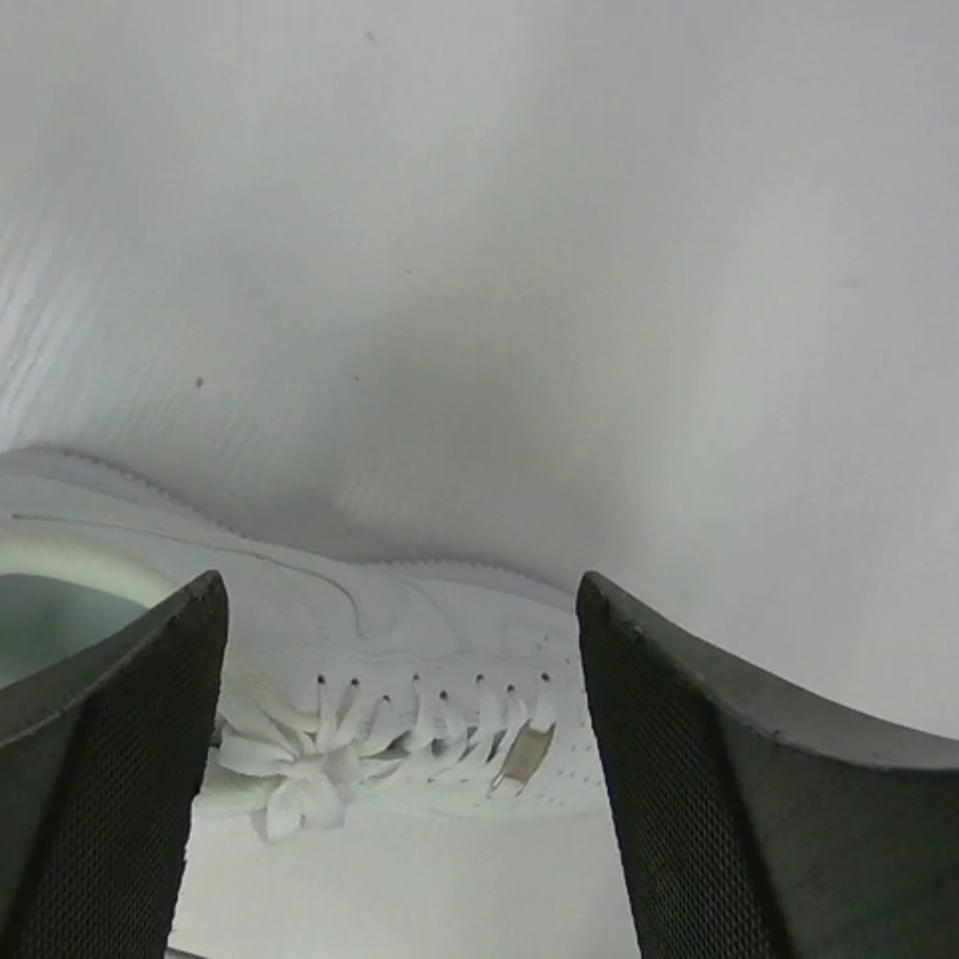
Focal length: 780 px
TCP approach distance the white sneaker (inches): 1.0
